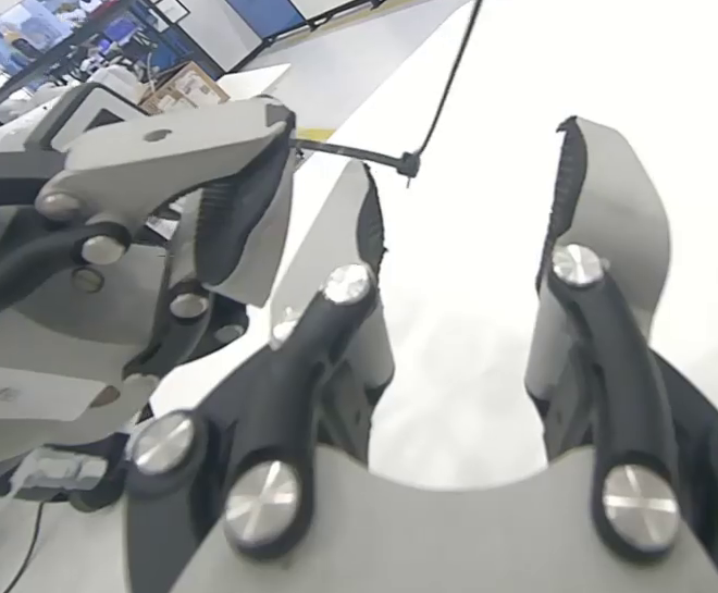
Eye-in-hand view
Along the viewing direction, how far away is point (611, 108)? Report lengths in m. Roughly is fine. 0.28 meters
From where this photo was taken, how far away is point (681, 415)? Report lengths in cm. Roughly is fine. 7 centimeters
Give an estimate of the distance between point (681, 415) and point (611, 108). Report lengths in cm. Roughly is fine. 28 centimeters
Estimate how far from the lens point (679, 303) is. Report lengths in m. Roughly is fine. 0.19 meters
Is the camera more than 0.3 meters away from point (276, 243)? nope
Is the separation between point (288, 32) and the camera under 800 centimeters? yep
